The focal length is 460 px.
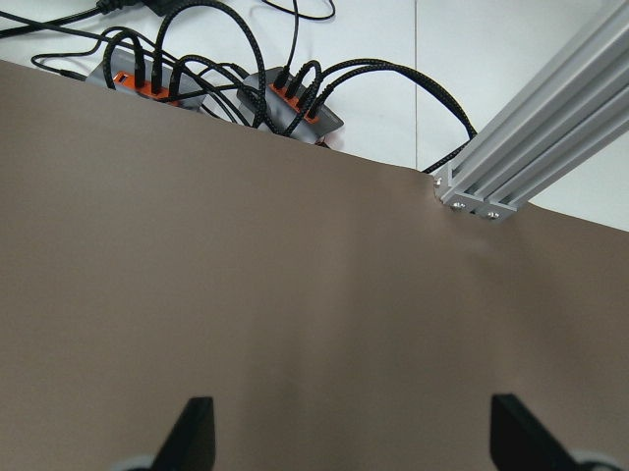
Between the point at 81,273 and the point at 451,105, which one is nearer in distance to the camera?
the point at 81,273

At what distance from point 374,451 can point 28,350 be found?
0.691 feet

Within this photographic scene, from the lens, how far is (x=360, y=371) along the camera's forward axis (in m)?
0.307

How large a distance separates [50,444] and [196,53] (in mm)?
373

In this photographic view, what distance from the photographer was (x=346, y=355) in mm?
309

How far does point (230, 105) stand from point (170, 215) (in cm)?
13.7

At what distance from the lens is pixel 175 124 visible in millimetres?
341

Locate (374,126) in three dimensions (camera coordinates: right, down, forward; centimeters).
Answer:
(6.7, -12.5, 50.9)

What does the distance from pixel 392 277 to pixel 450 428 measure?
111 millimetres

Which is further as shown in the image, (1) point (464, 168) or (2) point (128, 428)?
(1) point (464, 168)

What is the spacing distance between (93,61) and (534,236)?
431 mm

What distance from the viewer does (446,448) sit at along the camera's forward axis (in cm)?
30.1

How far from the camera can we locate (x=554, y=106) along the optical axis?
0.282 meters

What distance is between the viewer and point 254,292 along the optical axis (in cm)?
30.8

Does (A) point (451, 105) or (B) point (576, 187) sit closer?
(A) point (451, 105)

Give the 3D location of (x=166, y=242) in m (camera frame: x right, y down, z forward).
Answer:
(-0.098, 0.003, 0.303)

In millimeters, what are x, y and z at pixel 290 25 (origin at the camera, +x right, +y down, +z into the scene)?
(-29, -249, 534)

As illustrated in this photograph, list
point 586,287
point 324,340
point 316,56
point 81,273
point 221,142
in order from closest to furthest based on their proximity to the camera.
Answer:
1. point 81,273
2. point 324,340
3. point 221,142
4. point 586,287
5. point 316,56

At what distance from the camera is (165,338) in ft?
0.910

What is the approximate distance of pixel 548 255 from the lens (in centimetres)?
41.0

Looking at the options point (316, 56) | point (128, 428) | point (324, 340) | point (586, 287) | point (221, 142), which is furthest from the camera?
point (316, 56)

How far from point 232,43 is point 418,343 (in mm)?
363

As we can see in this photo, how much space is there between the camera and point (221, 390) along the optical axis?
0.274m
